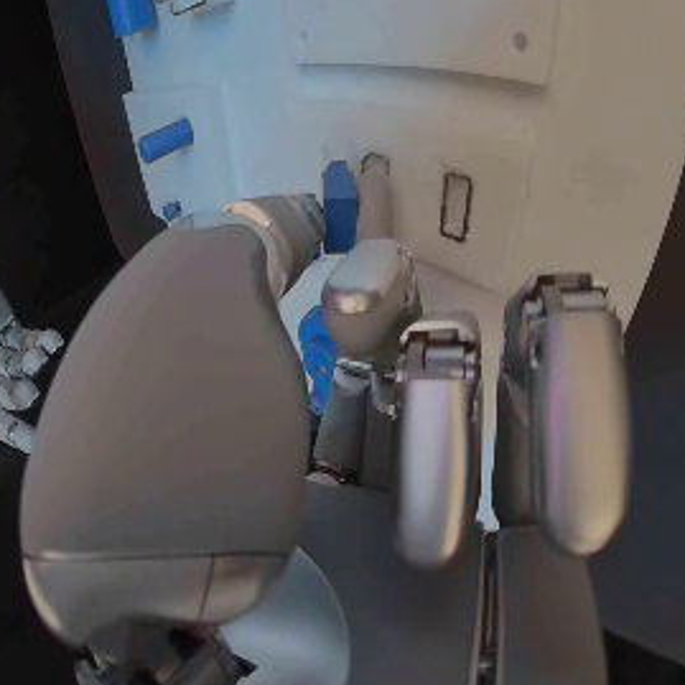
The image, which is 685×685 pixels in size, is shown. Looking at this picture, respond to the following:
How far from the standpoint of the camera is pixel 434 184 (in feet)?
0.439

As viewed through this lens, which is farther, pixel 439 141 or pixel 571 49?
pixel 439 141

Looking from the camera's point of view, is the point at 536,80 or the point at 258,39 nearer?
the point at 536,80

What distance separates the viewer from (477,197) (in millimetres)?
126

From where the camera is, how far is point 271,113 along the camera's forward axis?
0.538 feet

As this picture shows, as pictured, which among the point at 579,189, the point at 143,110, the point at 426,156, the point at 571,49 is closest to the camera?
the point at 571,49

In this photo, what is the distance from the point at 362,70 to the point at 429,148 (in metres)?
0.038

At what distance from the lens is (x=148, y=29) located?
174 millimetres

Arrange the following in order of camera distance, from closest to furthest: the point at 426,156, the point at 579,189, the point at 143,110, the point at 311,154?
1. the point at 579,189
2. the point at 426,156
3. the point at 311,154
4. the point at 143,110

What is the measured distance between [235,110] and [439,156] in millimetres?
122

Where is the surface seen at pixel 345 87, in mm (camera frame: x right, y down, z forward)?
(3, -88, 134)

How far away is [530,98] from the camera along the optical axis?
98 millimetres

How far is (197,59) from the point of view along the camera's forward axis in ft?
0.560

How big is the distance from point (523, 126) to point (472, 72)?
0.024m

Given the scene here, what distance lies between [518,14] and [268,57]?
0.386 ft

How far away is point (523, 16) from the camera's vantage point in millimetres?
82

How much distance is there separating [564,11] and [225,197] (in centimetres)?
20.6

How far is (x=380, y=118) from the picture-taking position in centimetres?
13.3

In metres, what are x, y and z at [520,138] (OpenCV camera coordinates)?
(0.065, -0.055, 0.107)

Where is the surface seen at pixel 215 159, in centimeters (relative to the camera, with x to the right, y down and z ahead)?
(-8.1, -9.3, 19.9)

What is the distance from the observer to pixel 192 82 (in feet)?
0.600

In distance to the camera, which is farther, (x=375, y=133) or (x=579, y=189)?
(x=375, y=133)

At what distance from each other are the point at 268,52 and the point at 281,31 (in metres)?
0.013
